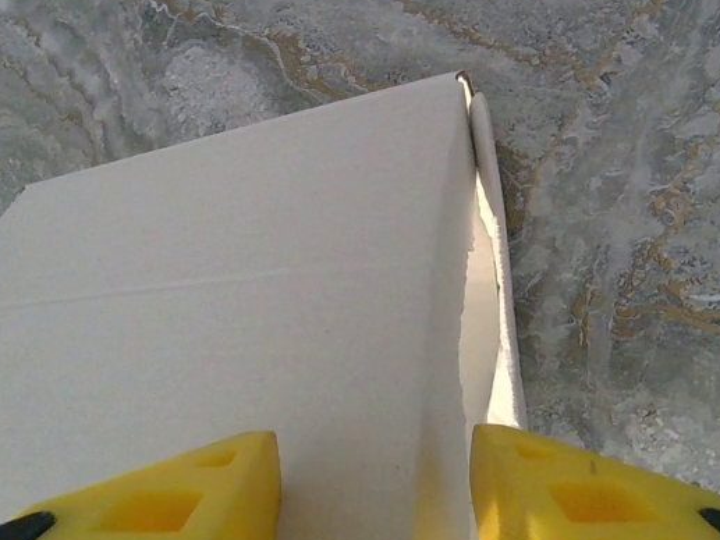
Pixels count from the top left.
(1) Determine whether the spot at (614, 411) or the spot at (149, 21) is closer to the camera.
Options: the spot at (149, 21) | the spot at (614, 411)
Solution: the spot at (614, 411)
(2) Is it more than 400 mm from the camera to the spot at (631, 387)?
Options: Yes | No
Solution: No
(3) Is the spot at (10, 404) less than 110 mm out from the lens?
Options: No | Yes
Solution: No
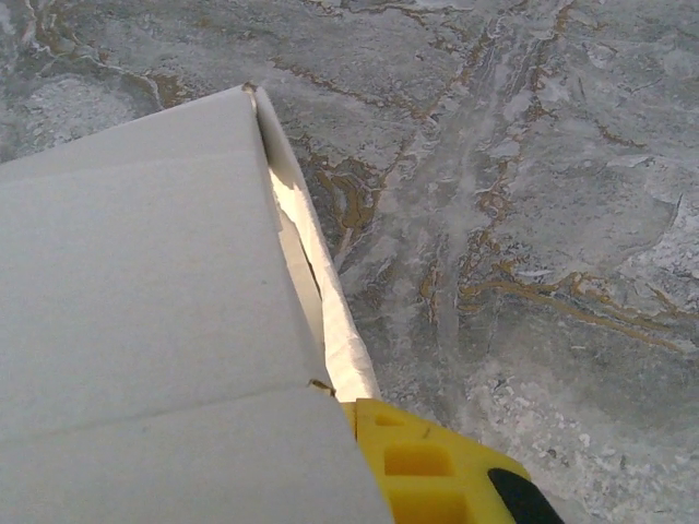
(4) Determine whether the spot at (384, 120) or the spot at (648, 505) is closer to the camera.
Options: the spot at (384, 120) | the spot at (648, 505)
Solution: the spot at (648, 505)
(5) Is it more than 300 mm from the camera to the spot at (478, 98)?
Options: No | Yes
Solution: No
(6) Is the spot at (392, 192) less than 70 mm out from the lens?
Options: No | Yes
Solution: No
